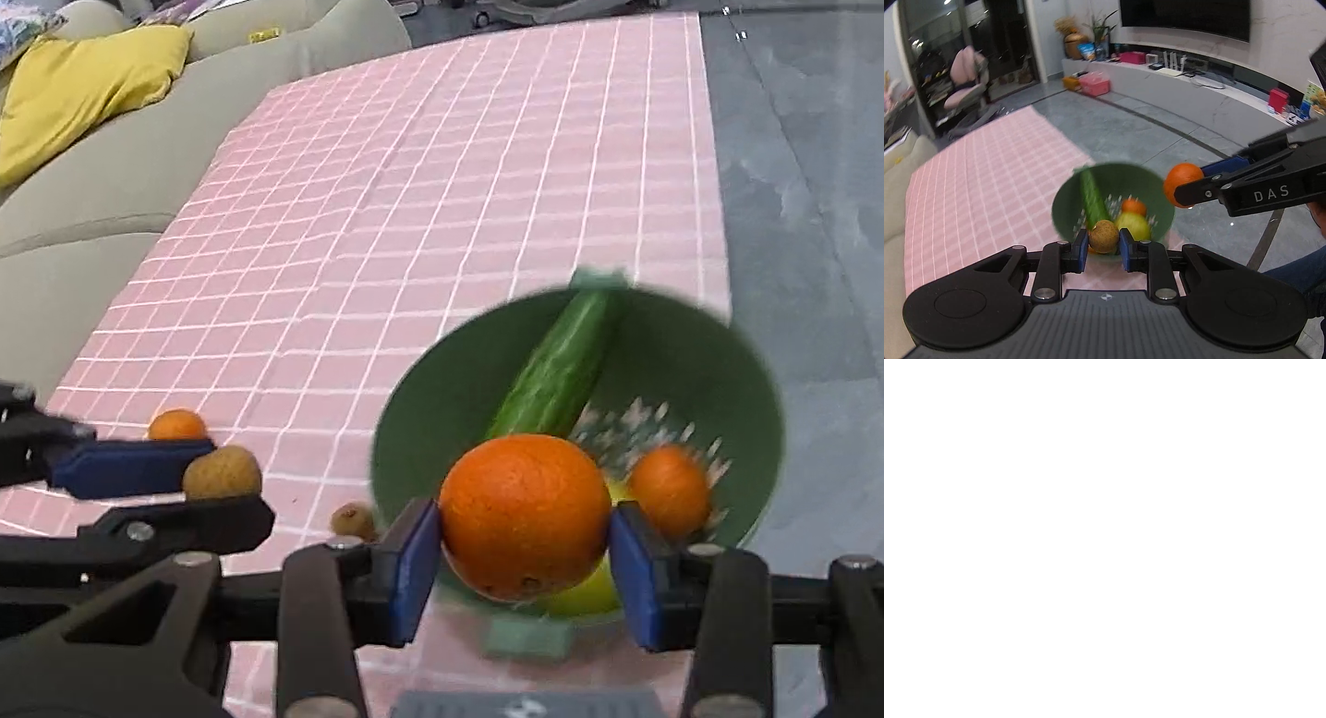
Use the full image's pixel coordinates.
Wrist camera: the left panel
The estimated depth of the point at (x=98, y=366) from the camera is 0.633 m.
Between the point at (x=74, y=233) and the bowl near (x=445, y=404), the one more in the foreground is the bowl near (x=445, y=404).
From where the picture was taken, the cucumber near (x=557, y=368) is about 0.335 m away.
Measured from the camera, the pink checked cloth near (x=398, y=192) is 0.679 m away.
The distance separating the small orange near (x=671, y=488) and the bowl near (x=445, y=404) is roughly 0.133 m.
